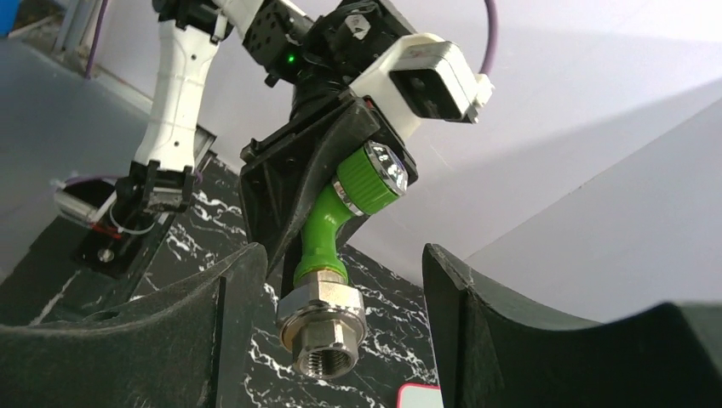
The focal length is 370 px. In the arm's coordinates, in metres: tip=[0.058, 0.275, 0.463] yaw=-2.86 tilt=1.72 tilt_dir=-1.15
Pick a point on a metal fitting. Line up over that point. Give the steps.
Metal fitting: pixel (322, 310)
Spot straight below the gripper: (302, 284)
Error right in the image ≈ 0.008 m
Error up in the image ≈ -0.013 m
Image right, in the arm's axes = (cos(yaw), sin(yaw)) = (cos(-2.86), sin(-2.86)) = (-0.961, -0.278)
Image up, in the arm's axes = (-sin(yaw), cos(yaw)) = (0.278, -0.961)
Move = error right × image right + error up × image up = 0.008 × (-0.961, -0.278) + (-0.013) × (0.278, -0.961) = (-0.011, 0.010) m
New position = tip + move = (0.058, 0.275) + (-0.011, 0.010) = (0.047, 0.285) m
Length of the move = √((-0.011)² + 0.010²) = 0.015 m
Already lined up (within 0.02 m)? 0.015 < 0.02, so yes
